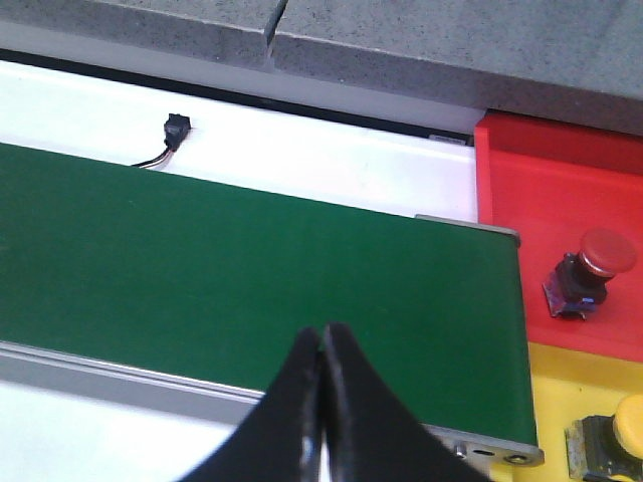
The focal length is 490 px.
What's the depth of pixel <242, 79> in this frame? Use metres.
Roughly 0.52 m.
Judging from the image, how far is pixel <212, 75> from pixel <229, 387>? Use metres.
Roughly 0.35 m.
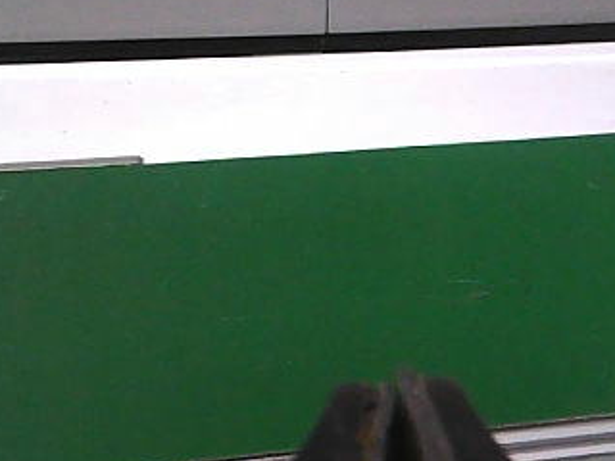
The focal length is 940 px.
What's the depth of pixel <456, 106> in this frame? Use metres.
Roughly 0.56 m.
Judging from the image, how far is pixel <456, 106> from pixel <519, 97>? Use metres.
Roughly 0.04 m.
